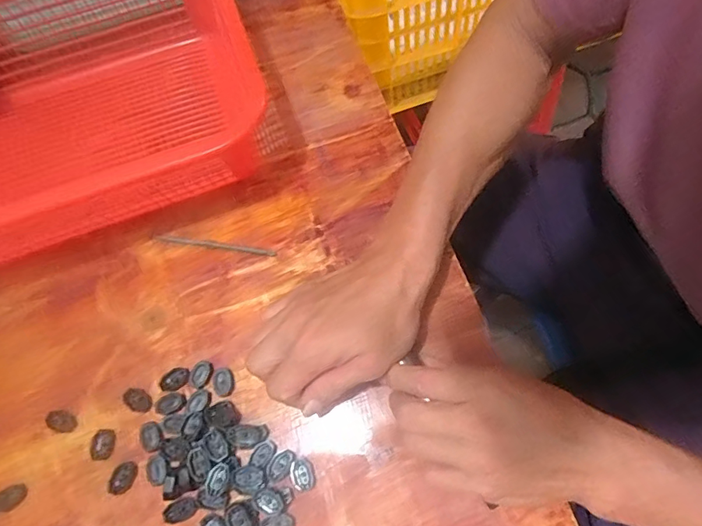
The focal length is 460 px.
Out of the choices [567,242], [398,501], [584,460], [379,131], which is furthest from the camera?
[567,242]

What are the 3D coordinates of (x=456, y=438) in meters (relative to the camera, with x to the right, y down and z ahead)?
(0.064, 0.106, 0.272)

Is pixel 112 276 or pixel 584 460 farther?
pixel 112 276

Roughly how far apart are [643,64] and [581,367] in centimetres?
31.7

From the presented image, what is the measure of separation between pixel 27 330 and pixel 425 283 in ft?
1.110

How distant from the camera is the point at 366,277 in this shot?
0.329 meters

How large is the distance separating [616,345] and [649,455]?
207 mm

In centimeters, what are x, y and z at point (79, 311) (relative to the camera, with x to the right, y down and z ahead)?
(-22.9, 4.1, 41.2)

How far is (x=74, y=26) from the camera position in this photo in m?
0.475

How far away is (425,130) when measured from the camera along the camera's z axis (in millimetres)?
370

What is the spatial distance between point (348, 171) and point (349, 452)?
0.244m

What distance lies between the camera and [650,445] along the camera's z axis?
273 millimetres

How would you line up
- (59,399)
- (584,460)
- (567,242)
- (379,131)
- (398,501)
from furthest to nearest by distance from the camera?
(567,242) > (379,131) > (59,399) > (398,501) > (584,460)

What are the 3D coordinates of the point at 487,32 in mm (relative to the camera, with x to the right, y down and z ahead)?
(108, -182, 352)

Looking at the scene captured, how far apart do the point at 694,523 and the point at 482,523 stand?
12.9 centimetres

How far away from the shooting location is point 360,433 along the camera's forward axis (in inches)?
13.54

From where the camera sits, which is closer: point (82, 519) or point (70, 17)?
point (82, 519)

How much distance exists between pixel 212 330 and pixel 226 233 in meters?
0.088

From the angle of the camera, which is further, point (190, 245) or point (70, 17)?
point (70, 17)

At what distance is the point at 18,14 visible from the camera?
45.1 cm

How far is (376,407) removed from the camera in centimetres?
34.7

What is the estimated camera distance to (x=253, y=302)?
39.4 cm

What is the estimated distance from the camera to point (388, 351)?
311 millimetres
